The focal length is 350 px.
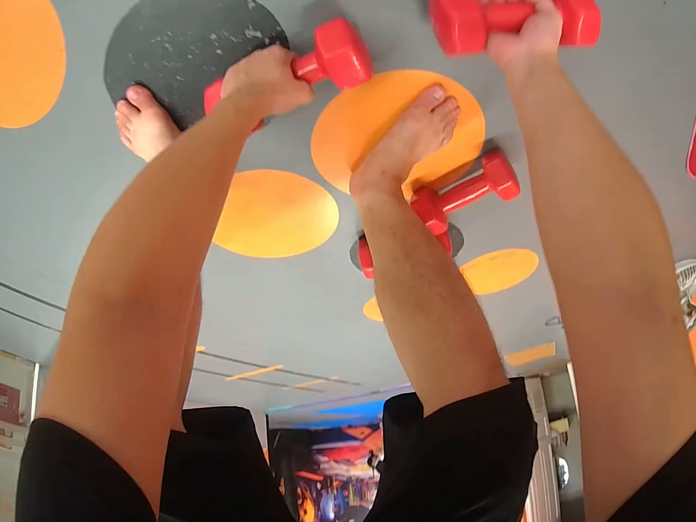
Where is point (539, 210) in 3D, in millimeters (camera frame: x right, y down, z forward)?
(141, -39, 230)

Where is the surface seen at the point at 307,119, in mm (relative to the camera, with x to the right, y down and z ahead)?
(-64, -218, 508)

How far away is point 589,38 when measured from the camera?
0.906ft

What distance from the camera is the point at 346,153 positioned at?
583 mm

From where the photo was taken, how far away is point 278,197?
734mm

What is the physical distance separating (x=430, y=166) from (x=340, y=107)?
24.4cm

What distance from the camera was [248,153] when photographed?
0.577m

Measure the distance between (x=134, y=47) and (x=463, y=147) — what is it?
1.907 ft

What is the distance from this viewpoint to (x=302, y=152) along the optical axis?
1.880ft

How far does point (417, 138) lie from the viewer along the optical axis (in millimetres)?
511

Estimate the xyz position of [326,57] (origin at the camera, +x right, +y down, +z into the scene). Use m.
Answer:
(-0.026, -0.220, 0.332)

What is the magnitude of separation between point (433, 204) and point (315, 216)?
264 millimetres

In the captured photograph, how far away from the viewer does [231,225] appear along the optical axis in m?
0.724

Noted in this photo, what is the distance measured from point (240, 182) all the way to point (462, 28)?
539mm

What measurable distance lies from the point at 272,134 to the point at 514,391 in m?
0.501

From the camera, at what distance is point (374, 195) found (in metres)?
0.524

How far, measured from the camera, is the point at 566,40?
29.6 centimetres

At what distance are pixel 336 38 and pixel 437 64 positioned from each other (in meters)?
0.180
